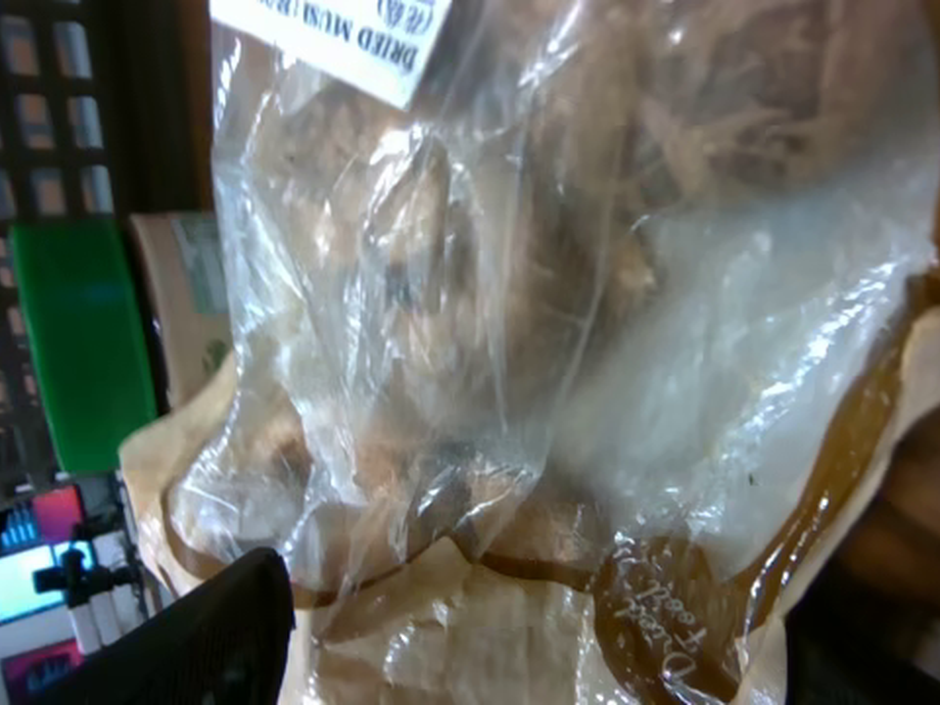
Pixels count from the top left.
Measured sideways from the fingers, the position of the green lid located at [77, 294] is 10.8 centimetres left.
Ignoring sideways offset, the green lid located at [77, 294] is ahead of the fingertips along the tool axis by 7.6 centimetres.
